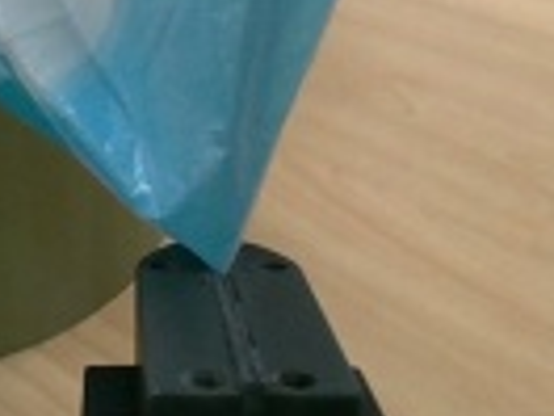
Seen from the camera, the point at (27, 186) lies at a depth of 21.2 centimetres.
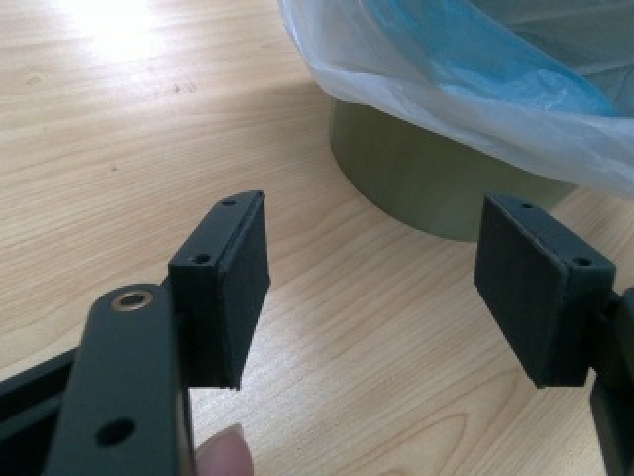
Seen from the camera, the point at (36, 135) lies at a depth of 25.1 centimetres.
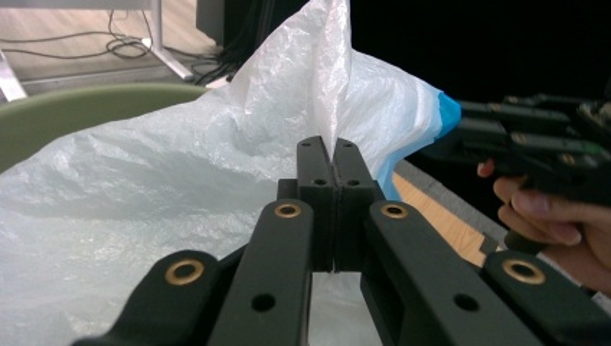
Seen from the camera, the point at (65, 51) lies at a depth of 166.4 centimetres.
